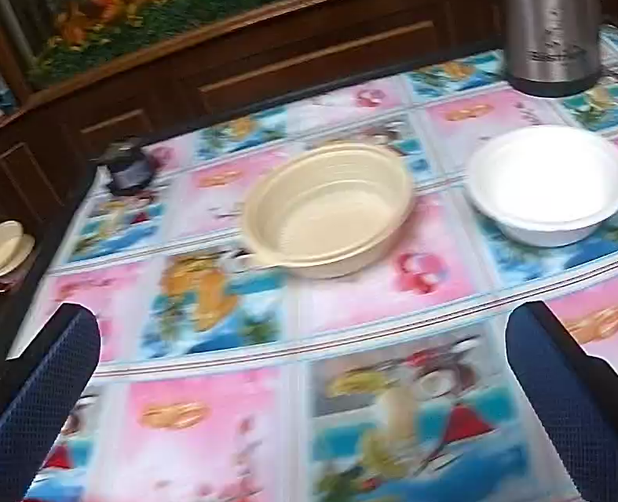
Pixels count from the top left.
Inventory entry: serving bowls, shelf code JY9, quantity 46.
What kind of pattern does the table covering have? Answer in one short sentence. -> It has a grid of colourful printed panels, some pink and some with blue beach-like scenes.
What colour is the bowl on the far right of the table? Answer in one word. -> White
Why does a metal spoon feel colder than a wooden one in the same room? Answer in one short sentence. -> Metal conducts heat away from your hand faster than wood does.
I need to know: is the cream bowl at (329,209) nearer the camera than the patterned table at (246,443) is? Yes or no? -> No.
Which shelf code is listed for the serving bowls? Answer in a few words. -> Shelf code JY9
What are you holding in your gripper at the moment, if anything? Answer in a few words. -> Nothing, the gripper is empty.
